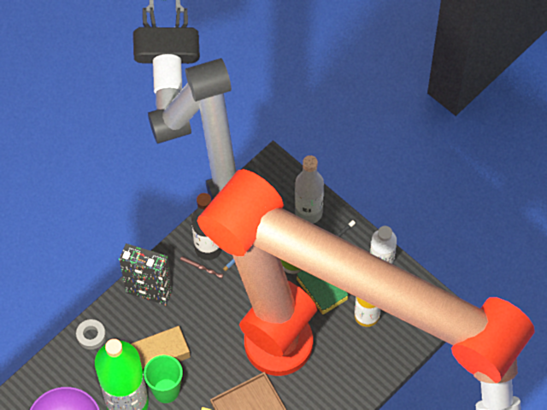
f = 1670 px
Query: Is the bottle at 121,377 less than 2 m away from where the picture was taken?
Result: No
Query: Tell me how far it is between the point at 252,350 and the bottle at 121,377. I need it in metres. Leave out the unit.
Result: 0.35
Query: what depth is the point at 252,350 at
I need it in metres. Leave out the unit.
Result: 3.47
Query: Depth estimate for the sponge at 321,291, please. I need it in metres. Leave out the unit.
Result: 3.54
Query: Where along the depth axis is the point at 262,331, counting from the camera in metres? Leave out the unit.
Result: 3.32
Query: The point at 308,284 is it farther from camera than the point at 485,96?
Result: No
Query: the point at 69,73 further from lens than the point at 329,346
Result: Yes
